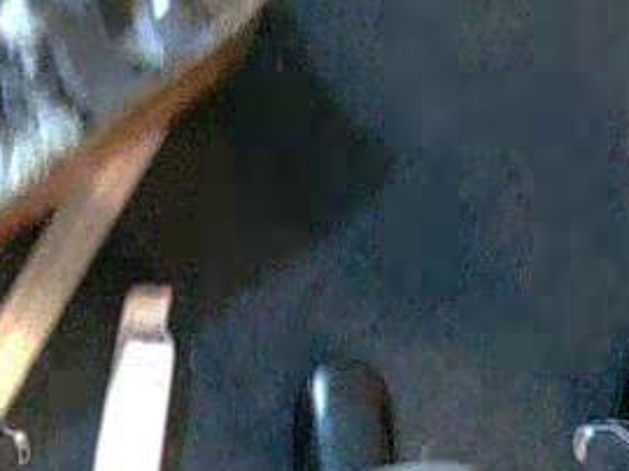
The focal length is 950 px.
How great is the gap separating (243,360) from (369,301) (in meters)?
0.096

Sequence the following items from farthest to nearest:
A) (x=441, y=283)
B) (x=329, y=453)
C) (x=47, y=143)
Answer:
(x=441, y=283)
(x=329, y=453)
(x=47, y=143)

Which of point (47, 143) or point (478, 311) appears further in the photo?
point (478, 311)

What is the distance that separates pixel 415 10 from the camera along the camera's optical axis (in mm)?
659

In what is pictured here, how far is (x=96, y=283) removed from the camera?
2.032ft

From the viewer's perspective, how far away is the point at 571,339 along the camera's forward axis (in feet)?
2.196

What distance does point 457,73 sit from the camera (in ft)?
2.173

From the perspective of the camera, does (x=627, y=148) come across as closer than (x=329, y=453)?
No

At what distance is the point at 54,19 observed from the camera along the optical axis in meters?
0.530

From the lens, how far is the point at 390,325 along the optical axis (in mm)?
651

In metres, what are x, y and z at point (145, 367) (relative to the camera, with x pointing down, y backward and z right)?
(0.084, -0.594, -0.109)

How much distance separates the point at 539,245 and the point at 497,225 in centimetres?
3.4

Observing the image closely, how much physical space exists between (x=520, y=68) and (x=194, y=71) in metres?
0.280

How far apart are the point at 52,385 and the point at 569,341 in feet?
1.186

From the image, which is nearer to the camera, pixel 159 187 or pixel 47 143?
pixel 47 143

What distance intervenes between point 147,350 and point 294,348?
0.104m

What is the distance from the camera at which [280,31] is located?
2.110 ft

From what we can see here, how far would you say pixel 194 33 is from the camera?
564mm

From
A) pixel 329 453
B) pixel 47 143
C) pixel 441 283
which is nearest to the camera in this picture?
pixel 47 143

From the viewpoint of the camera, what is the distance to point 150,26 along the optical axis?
0.571m

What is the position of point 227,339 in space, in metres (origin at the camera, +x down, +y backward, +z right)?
(0.070, -0.633, -0.059)

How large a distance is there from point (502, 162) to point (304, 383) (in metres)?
0.206

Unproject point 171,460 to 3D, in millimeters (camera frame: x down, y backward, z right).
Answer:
(153, -623, -98)
